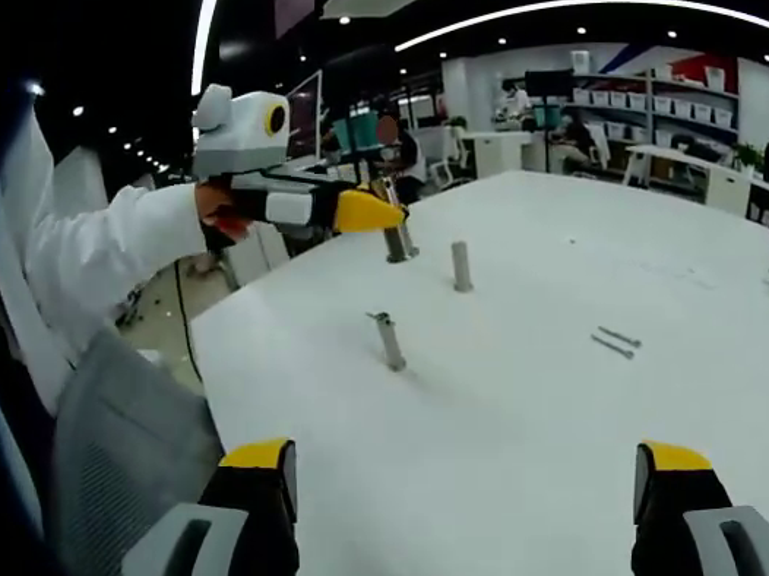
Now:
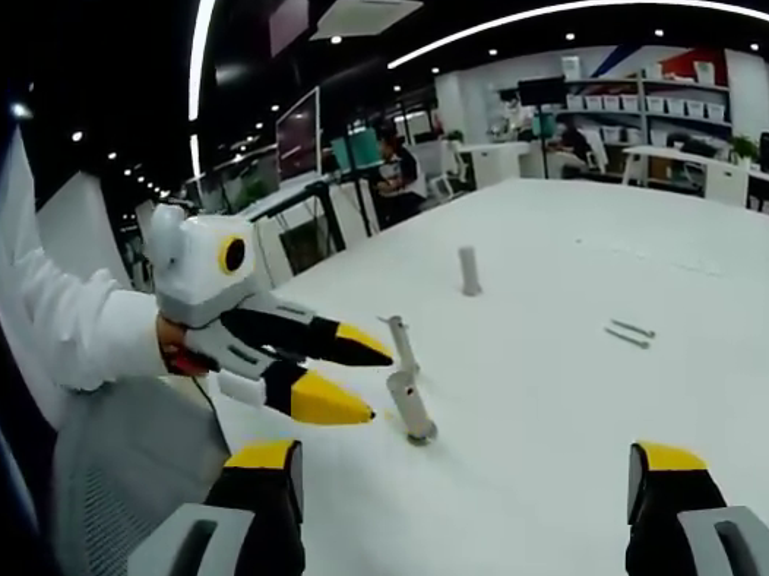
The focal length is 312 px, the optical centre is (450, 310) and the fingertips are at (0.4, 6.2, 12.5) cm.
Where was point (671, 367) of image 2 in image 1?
[656, 377]
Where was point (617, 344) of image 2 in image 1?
[603, 351]
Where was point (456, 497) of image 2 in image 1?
[441, 491]
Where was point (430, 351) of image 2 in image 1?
[419, 344]
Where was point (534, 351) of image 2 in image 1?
[520, 353]
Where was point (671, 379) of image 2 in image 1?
[654, 390]
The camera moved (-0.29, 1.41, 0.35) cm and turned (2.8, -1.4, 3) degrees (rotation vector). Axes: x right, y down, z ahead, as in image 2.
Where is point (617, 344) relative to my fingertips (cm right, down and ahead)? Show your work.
Match in image 1: (603, 351)
Lens distortion: large, but it has little effect on this depth
With the camera's turn undone = (603, 351) rotated by (-2.8, 1.4, -3) degrees = (616, 359)
Shift in y = 359 - 344 = 15 px
Pixels from centre = 359 - 310 = 49 px
Depth = (focal length * move down - pixels from centre * move ahead) / shift = (312 * 1.41 - 49 * 0.35) / 15 = (439.92 - 17.15) / 15 = 422.77 / 15 = 28.2 cm
Right of the camera ≈ 16.9 cm
Down from the camera ≈ 3.5 cm
Offset = (right, down, depth) - fingertips = (16.9, 3.5, 28.2) - (0.4, 6.2, 12.5) = (16.5, -2.7, 15.7) cm
Between the fingers? no
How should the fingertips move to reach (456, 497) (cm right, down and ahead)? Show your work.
Match in image 1: (441, 491)
Lens distortion: too large to triangulate
Depth ≈ 18.7 cm
Right of the camera ≈ 0.4 cm
Down from the camera ≈ 12.9 cm
Offset = (right, down, depth) - fingertips = (0.4, 12.9, 18.7) - (0.4, 6.2, 12.5) = (0.0, 6.7, 6.2) cm
Between the fingers? no
